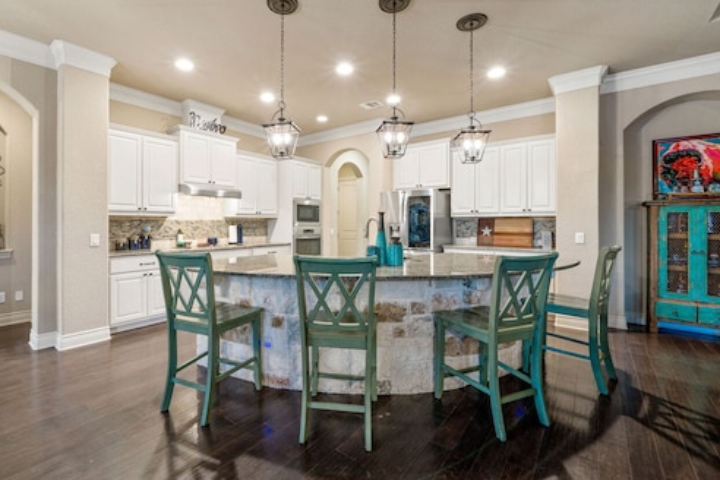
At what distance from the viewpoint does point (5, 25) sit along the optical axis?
2792 mm

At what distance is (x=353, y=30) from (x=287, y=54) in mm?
792

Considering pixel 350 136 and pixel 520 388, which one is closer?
pixel 520 388

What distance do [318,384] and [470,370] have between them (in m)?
1.04

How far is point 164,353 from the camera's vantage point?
338 cm

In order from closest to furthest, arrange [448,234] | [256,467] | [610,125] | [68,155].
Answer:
1. [256,467]
2. [68,155]
3. [610,125]
4. [448,234]

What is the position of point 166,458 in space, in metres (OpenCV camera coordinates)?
(-1.00, 1.12, 1.90)

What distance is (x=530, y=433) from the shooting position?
230cm

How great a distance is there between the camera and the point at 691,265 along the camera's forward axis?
170 inches

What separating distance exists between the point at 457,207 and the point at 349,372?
3588 millimetres

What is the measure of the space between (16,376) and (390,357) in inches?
114

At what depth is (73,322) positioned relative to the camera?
3.40 m

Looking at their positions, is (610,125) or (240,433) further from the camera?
(610,125)

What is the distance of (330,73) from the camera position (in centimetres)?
410

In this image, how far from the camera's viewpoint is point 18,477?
66.2 inches

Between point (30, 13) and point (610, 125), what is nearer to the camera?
point (30, 13)

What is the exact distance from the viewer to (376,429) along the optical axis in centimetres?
226

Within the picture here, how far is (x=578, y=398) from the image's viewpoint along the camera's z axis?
2777mm

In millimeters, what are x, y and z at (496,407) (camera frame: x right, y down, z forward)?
(728, 905, 2210)

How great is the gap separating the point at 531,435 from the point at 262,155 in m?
4.99

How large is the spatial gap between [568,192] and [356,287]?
3.58m

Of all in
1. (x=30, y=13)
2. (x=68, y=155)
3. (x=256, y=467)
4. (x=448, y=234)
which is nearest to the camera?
(x=256, y=467)

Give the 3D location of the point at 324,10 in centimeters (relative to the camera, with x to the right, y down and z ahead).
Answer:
(-30, -183, 284)
